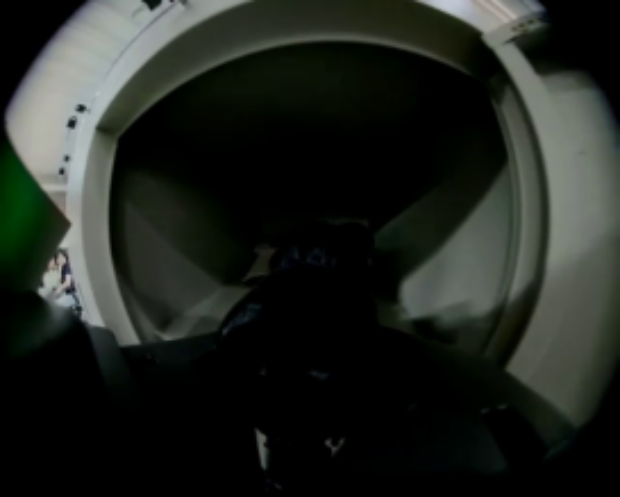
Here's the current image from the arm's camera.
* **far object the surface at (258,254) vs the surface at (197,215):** surface at (258,254)
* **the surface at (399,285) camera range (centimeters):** 21.0
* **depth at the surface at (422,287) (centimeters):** 15.4
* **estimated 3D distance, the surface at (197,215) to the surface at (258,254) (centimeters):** 16.6
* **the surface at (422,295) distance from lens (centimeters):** 15.2
